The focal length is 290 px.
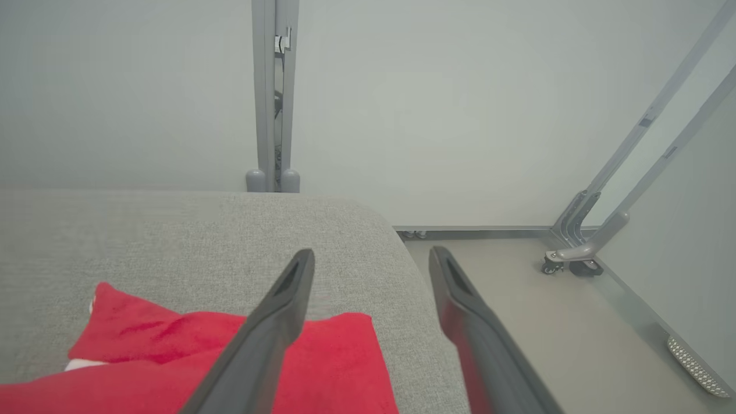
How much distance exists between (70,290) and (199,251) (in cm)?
8.2

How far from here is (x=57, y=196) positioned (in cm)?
25.3

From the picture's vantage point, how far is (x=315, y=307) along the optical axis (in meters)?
0.22

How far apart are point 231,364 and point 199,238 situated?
22.1 centimetres

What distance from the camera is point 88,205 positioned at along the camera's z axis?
0.25 meters

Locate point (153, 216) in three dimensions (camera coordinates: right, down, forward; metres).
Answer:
(-0.195, 0.009, 0.256)

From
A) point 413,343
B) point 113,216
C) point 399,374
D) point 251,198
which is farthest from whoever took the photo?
point 251,198

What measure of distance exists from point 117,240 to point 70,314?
71 mm

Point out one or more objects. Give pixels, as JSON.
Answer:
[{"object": "castered strut", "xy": [583, 254]}, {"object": "floor", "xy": [548, 324]}]

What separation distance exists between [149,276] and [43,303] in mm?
59

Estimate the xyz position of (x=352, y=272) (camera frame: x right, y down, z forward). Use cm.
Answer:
(-1.5, 6.0, 25.8)

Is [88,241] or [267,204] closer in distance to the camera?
[88,241]

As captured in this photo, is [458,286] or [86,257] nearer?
[458,286]

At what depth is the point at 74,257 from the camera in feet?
0.67

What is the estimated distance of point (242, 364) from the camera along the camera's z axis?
0.197 ft

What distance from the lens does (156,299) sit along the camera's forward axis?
0.627 feet

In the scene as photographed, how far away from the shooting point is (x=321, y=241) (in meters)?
0.28

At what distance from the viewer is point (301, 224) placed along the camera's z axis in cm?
29.7
